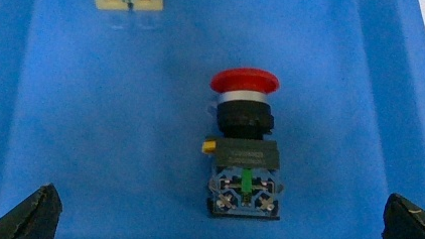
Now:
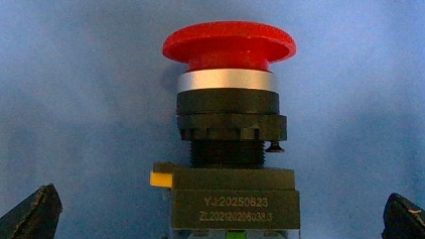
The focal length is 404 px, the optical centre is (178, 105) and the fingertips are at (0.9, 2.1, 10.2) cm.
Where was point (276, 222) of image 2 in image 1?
[267, 165]
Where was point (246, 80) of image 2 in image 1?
[254, 96]
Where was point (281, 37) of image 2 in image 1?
[272, 78]
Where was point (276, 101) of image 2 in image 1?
[269, 108]
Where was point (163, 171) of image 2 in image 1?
[210, 140]
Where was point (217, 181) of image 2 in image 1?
[237, 144]
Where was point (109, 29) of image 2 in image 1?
[175, 72]
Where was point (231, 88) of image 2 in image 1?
[246, 100]
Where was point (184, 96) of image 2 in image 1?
[221, 104]
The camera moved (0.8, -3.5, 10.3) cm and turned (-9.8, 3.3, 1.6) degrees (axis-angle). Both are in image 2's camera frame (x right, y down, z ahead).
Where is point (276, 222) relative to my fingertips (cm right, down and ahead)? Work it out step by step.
Match in image 1: (267, 165)
Lens distortion: small
With the camera's turn undone = (267, 165) rotated by (9.8, -3.3, -1.6) degrees = (243, 93)
Parallax in y = 93 - 222 = -129 px
Pixels from centre = 93 - 105 = -12 px
Depth = (focal length × move down - pixels from centre × move ahead) / parallax = (404 × (-3.5) - (-12) × 10.3) / (-129) = (-1414 - (-123.6)) / (-129) = -1290.4 / (-129) = 10.0 cm
Right of the camera = (x - centre x) × depth / focal length = (276 - 178) × 10.0 / 404 = 2.4 cm
Down from the camera = (y - centre y) × depth / focal length = (222 - 105) × 10.0 / 404 = 2.9 cm
From the fingertips = (right, down, depth) - fingertips = (2.4, 2.9, 10.0) - (0.9, 2.1, 10.2) = (1.5, 0.8, -0.2) cm
If I closed now, would that point be between the fingertips? yes
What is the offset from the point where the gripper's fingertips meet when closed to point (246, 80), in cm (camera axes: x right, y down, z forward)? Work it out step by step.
Match in image 1: (254, 96)
Lens distortion: small
With the camera's turn undone = (254, 96) rotated by (9.8, -3.3, -1.6) degrees = (230, 24)
Parallax in y = 24 - 80 = -56 px
Pixels from centre = 24 - 105 = -81 px
Depth = (focal length × move down - pixels from centre × move ahead) / parallax = (404 × (-3.5) - (-81) × 10.3) / (-56) = (-1414 - (-834.3)) / (-56) = -579.7 / (-56) = 10.4 cm
Right of the camera = (x - centre x) × depth / focal length = (246 - 178) × 10.4 / 404 = 1.8 cm
Down from the camera = (y - centre y) × depth / focal length = (80 - 105) × 10.4 / 404 = -0.6 cm
From the fingertips = (right, down, depth) - fingertips = (1.8, -0.6, 10.4) - (0.9, 2.1, 10.2) = (0.9, -2.7, 0.2) cm
If I closed now, would that point be between the fingertips? no
